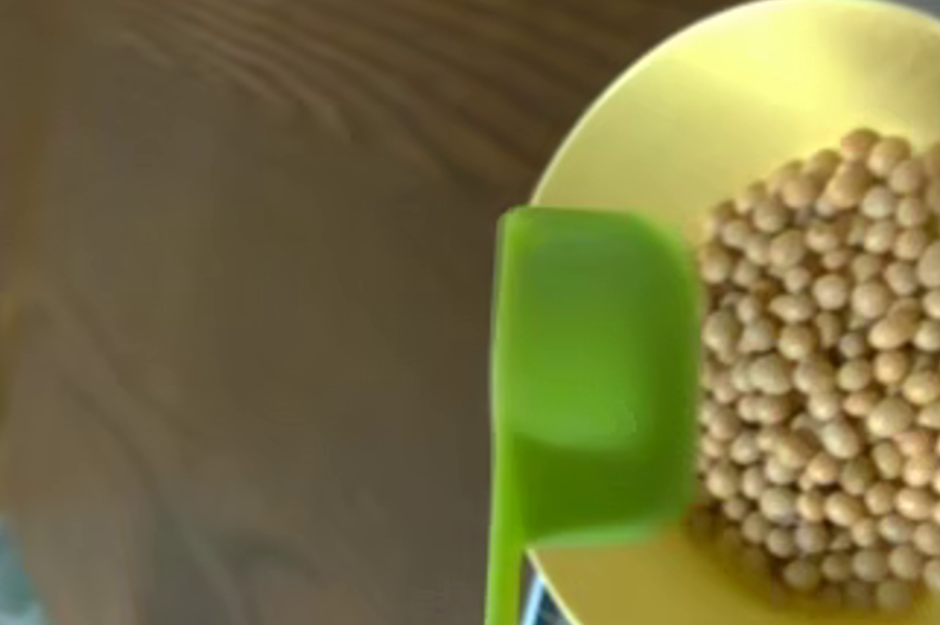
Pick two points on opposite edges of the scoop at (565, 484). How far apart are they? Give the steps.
Physical size ≈ 2.3 cm
Opposite edges: (495, 482), (690, 489)
Size in pixels = √((690 - 495)² + (489 - 482)²) = 195 px
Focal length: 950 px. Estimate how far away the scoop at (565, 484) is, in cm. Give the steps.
Distance from the camera = focal length · physical size / size in pixels = 950 · 2.3 / 195 = 11.2 cm
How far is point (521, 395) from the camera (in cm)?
10.6
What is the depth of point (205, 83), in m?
0.518
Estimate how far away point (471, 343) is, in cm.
33.8
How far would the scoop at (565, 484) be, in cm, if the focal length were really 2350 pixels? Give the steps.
Distance from the camera = focal length · physical size / size in pixels = 2350 · 2.3 / 195 = 27.7 cm
